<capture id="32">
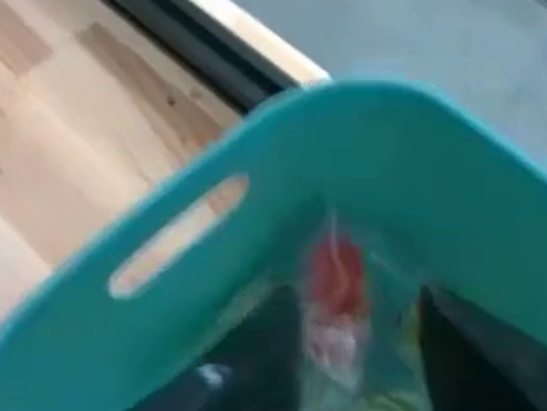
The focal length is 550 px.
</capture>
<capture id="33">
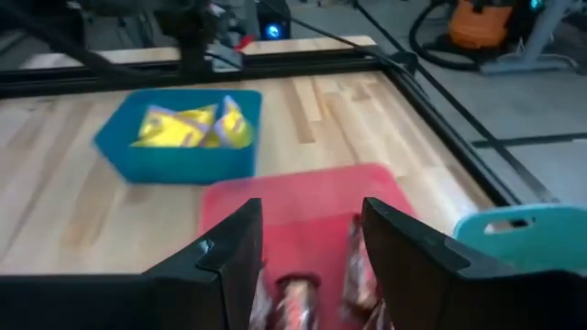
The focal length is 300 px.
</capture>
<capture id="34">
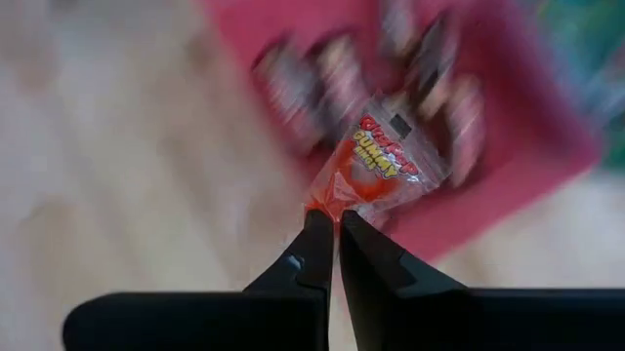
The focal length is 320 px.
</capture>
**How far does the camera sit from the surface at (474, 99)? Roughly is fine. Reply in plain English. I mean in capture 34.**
The surface at (474, 99) is at a depth of 23 centimetres.

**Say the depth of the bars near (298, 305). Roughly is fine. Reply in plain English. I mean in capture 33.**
Looking through the camera, the bars near (298, 305) is about 24 centimetres away.

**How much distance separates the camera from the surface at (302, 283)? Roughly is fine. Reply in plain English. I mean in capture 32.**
The distance from the camera to the surface at (302, 283) is 20 centimetres.

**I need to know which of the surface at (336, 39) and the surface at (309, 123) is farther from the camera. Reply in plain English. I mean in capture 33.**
When the surface at (336, 39) and the surface at (309, 123) are compared by camera distance, the farther is the surface at (336, 39).

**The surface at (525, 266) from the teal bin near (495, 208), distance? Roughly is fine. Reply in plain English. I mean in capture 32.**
The 3D distance between the surface at (525, 266) and the teal bin near (495, 208) comes to 2 centimetres.

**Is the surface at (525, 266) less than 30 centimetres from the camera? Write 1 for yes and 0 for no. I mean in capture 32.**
1

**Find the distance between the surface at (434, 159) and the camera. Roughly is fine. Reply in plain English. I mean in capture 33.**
The surface at (434, 159) has a depth from the camera of 41 centimetres.

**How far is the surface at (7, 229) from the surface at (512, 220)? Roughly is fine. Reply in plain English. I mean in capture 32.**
A straight line from the surface at (7, 229) to the surface at (512, 220) would be 19 centimetres long.

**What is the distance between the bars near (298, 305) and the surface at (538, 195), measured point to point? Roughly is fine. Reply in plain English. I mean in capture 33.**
Taking depth into account, the bars near (298, 305) and the surface at (538, 195) are 178 centimetres apart.

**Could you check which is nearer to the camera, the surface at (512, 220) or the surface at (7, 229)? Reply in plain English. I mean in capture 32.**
When the surface at (512, 220) and the surface at (7, 229) are compared by distance to the camera, the closer is the surface at (512, 220).

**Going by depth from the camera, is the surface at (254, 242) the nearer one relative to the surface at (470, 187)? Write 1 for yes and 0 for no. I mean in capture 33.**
1

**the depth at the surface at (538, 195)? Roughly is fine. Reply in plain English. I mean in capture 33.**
The depth of the surface at (538, 195) is 150 centimetres.

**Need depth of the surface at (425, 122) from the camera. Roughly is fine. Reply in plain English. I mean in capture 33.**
The z-distance from the camera to the surface at (425, 122) is 48 centimetres.

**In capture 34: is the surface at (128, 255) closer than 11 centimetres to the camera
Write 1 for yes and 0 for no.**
0

